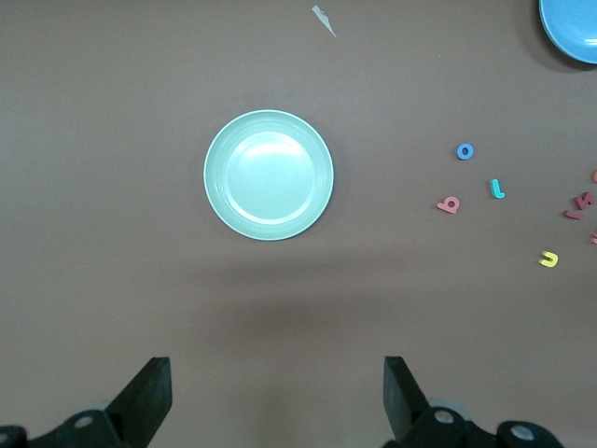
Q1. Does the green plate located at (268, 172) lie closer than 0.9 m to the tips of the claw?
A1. Yes

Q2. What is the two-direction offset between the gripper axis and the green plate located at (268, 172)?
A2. 0.043 m left, then 0.114 m up

